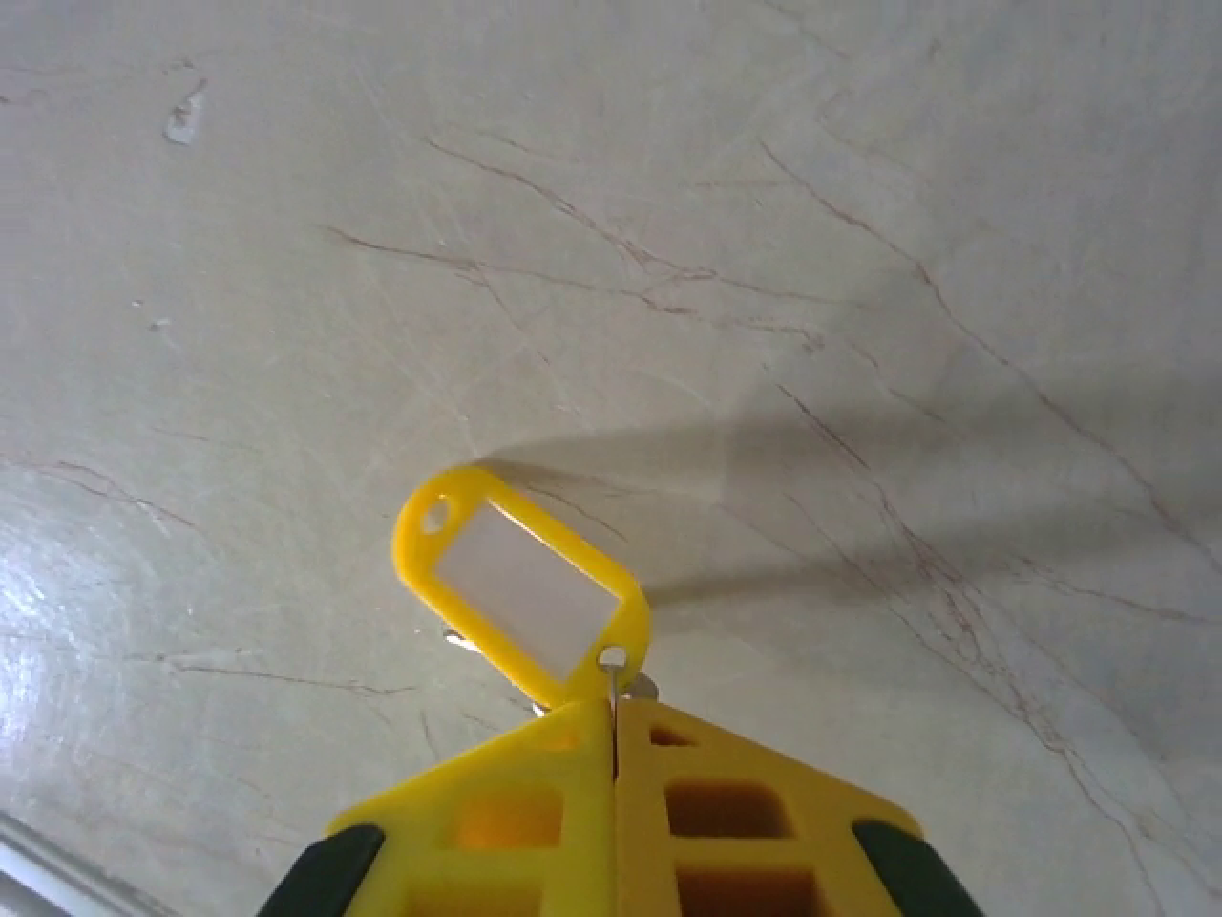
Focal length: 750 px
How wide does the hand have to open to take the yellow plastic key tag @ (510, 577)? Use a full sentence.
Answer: Edge to edge, the yellow plastic key tag @ (510, 577) spans 2.3 centimeters.
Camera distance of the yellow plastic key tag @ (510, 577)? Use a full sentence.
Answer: The yellow plastic key tag @ (510, 577) has a depth from the camera of 11.8 centimeters.
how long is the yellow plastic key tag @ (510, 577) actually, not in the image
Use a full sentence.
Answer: The real-world length of the yellow plastic key tag @ (510, 577) comes to approximately 4.6 centimeters.
